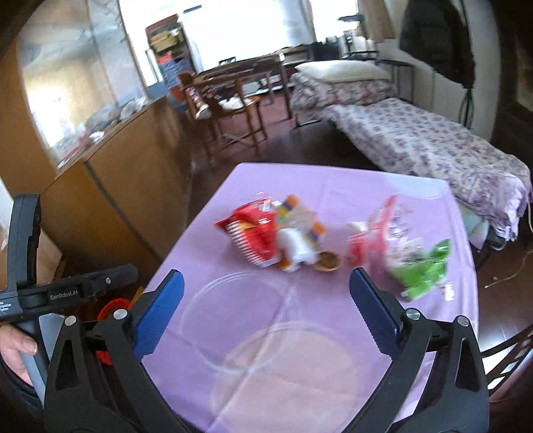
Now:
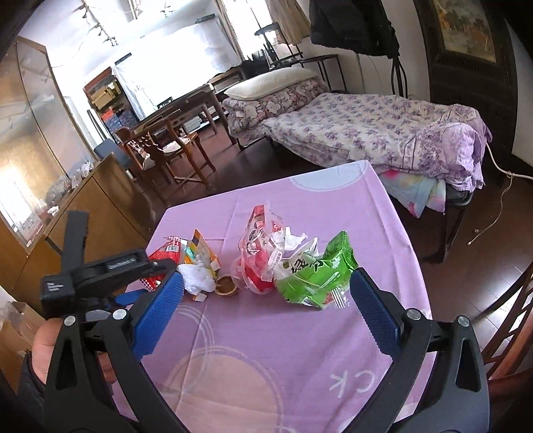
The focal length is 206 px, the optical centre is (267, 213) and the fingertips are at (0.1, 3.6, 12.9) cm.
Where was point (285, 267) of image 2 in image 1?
[396, 257]
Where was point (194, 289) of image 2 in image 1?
[300, 257]
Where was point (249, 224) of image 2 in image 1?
[387, 210]
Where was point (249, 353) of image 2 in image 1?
[341, 334]
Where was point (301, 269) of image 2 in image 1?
[416, 262]
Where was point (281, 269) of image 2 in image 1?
[394, 258]
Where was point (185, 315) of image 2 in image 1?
[269, 285]
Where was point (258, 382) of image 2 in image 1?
[345, 364]
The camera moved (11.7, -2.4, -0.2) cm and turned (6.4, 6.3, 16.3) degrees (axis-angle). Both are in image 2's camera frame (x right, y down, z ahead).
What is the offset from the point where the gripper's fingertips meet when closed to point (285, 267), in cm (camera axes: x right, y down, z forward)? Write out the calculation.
In image 1: (396, 257)
Lens distortion: too large to triangulate
Depth ≈ 20.4 cm
Right of the camera ≈ 1.9 cm
Down from the camera ≈ 5.5 cm
From the fingertips = (right, down, depth) - fingertips = (1.9, 5.5, 20.4) - (0.1, 3.6, 12.9) = (1.8, 1.9, 7.5) cm
Is that point where the fingertips would close? no
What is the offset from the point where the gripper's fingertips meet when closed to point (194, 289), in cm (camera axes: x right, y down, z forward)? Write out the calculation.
In image 1: (300, 257)
Lens distortion: too large to triangulate
Depth ≈ 22.7 cm
Right of the camera ≈ -8.9 cm
Down from the camera ≈ 9.2 cm
From the fingertips = (right, down, depth) - fingertips = (-8.9, 9.2, 22.7) - (0.1, 3.6, 12.9) = (-9.0, 5.6, 9.8) cm
Is that point where the fingertips would close? no
